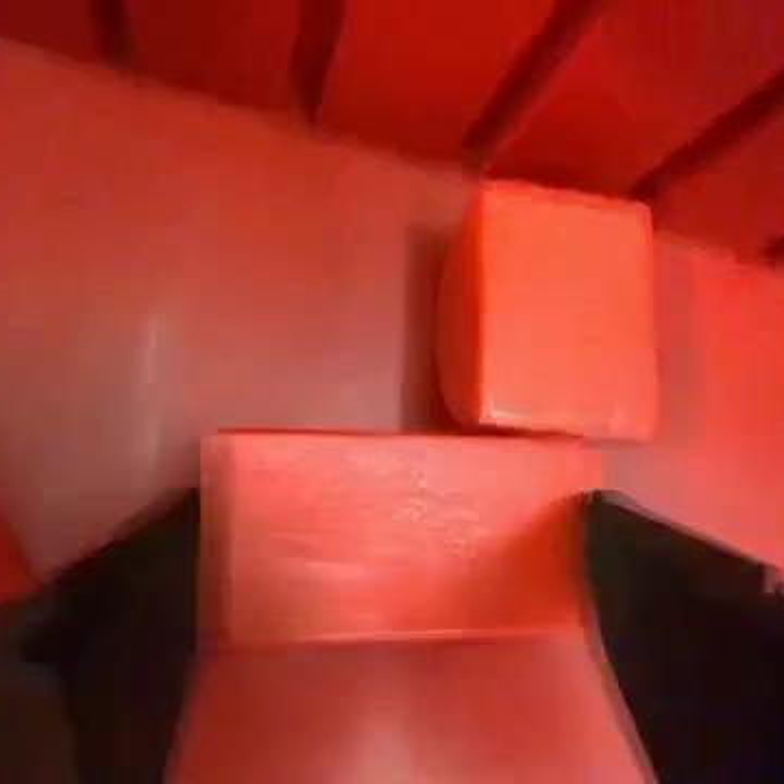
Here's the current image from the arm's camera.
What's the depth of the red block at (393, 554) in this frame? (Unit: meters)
0.094 m

